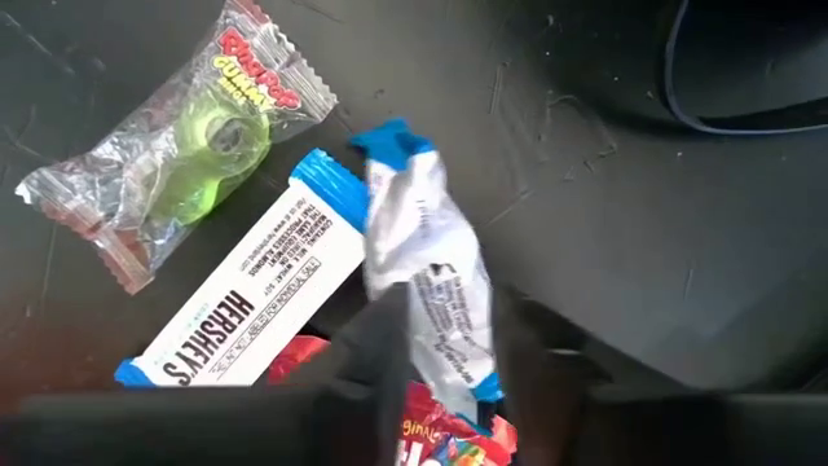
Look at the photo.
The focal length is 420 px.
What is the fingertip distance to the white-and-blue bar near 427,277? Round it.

approx 1 cm

